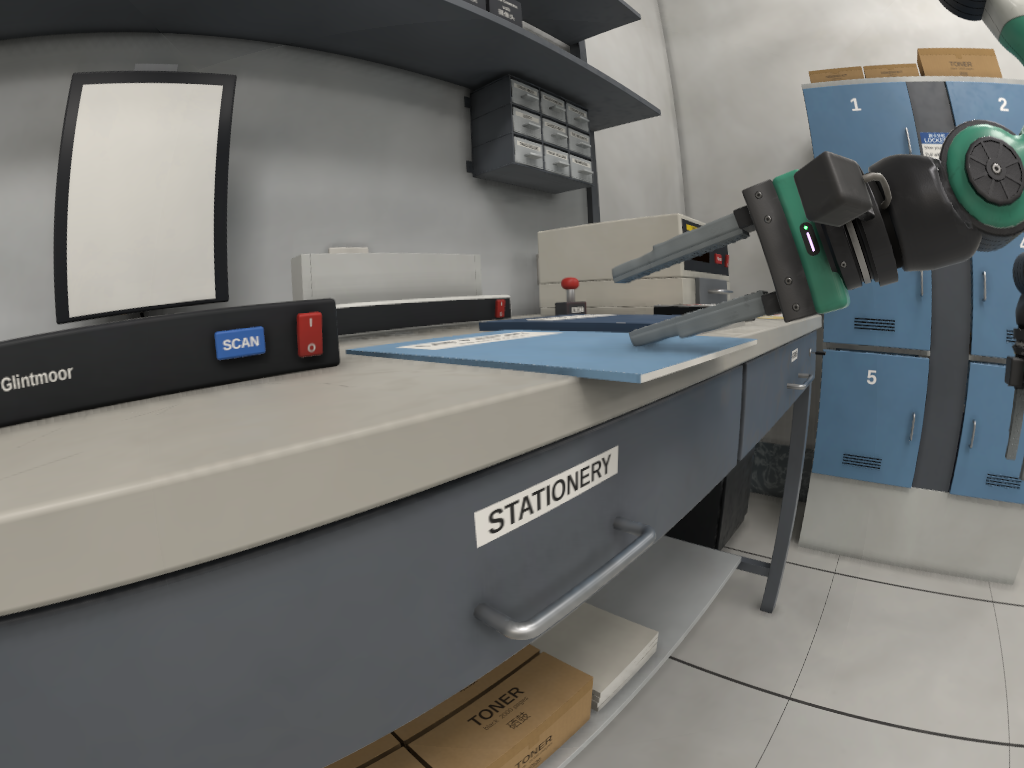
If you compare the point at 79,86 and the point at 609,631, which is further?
the point at 609,631

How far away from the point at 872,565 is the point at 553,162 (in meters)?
1.642

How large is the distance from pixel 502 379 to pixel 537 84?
1.037 m

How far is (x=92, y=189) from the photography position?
401 millimetres

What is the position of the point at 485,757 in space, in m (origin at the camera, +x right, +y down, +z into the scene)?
(-0.037, 0.520, 0.502)

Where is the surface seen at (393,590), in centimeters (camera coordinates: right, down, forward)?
(-4.8, 8.3, 17.0)

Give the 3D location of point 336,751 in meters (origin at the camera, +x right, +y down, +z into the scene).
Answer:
(-0.077, 0.162, 0.150)

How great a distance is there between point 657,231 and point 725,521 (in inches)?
41.79

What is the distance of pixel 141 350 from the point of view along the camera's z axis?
0.714 feet

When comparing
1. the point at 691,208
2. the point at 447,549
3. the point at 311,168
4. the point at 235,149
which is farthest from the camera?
the point at 691,208

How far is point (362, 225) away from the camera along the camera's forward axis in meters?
0.838

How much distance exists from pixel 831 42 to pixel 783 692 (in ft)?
7.674

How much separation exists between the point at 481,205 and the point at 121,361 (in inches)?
37.30

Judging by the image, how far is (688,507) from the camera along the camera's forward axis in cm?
38.4

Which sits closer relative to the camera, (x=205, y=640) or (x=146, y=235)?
(x=205, y=640)

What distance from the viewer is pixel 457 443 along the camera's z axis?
0.179 m

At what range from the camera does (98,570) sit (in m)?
0.086

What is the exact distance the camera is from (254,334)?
268 mm

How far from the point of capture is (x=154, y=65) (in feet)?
1.369

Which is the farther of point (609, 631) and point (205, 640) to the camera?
point (609, 631)

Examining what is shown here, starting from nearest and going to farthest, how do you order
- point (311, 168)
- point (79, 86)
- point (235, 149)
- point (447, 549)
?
point (447, 549), point (79, 86), point (235, 149), point (311, 168)

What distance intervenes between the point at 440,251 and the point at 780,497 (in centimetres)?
180.4

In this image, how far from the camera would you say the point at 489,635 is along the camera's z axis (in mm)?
213
